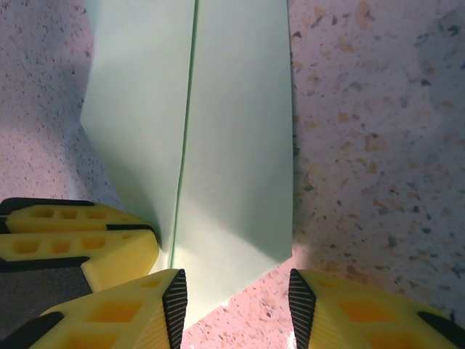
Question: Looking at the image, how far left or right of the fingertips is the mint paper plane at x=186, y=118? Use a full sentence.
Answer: To line the gripper up with the mint paper plane at x=186, y=118, it needs to move 2.0 cm left.

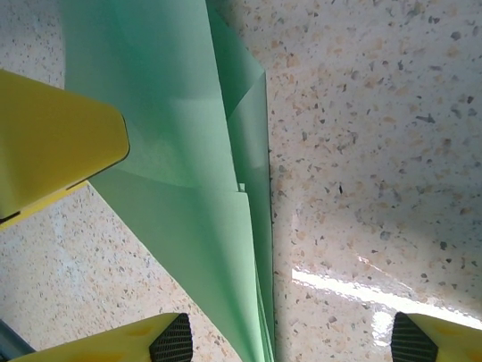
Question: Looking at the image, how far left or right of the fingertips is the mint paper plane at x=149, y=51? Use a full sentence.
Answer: To line the gripper up with the mint paper plane at x=149, y=51, it needs to move 6.2 cm left.

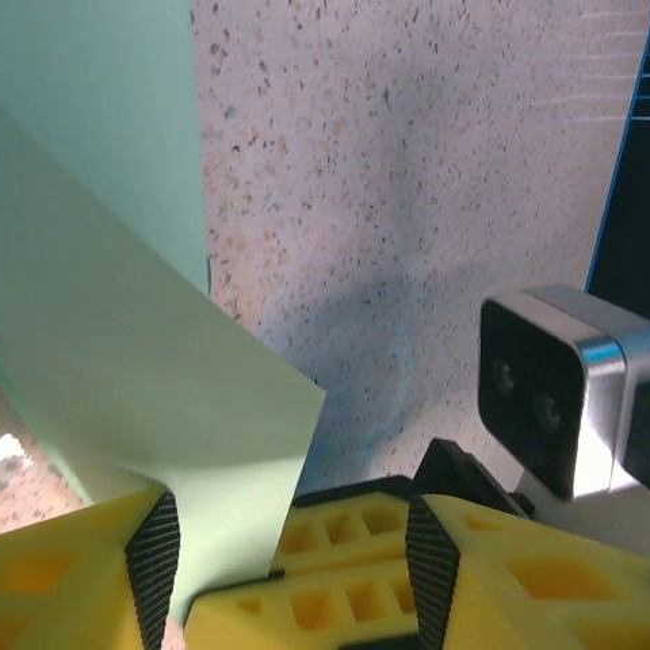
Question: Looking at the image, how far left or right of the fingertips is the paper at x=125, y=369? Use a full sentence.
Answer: To line the gripper up with the paper at x=125, y=369, it needs to move 2.4 cm left.

